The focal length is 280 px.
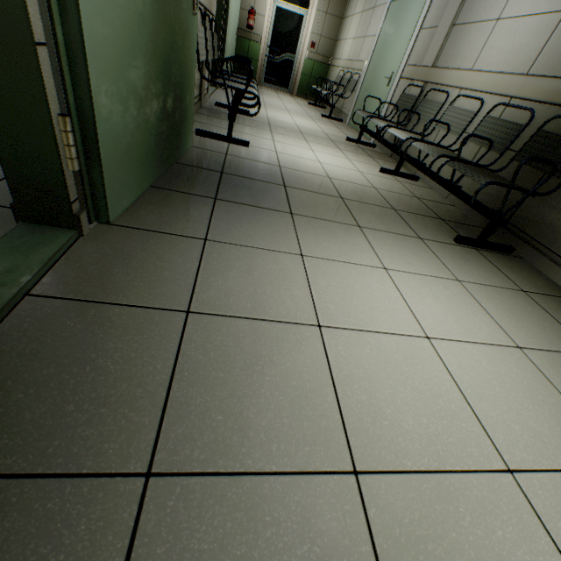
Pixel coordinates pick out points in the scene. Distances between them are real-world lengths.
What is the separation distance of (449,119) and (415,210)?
5.04ft

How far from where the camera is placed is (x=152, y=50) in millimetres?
1316

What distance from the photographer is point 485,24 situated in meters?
3.03

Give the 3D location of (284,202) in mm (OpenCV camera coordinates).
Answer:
(28, -552, 1996)

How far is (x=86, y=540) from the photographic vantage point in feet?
1.71

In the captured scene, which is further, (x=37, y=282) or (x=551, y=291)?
(x=551, y=291)

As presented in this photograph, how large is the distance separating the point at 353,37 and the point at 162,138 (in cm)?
783

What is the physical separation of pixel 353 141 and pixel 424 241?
3365mm

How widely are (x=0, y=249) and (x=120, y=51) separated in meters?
0.85

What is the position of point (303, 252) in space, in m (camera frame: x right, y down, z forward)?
(0.13, -0.16, 1.53)

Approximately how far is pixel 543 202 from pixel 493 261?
28.2 inches

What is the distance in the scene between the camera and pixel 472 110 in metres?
3.04

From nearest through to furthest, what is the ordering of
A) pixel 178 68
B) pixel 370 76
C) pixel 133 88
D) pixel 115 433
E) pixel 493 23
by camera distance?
pixel 115 433
pixel 133 88
pixel 178 68
pixel 493 23
pixel 370 76

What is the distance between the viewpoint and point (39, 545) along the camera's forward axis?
0.50 meters

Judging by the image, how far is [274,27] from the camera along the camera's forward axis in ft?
26.6

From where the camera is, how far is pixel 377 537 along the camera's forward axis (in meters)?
0.63

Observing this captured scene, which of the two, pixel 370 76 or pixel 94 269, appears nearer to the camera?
pixel 94 269

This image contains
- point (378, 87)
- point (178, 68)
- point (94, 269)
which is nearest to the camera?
point (94, 269)

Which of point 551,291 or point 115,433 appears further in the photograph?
point 551,291

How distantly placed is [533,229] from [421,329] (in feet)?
6.10

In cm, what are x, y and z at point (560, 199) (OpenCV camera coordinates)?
(211, -61, 211)

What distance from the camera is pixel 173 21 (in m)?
1.49

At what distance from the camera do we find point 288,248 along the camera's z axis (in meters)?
1.52
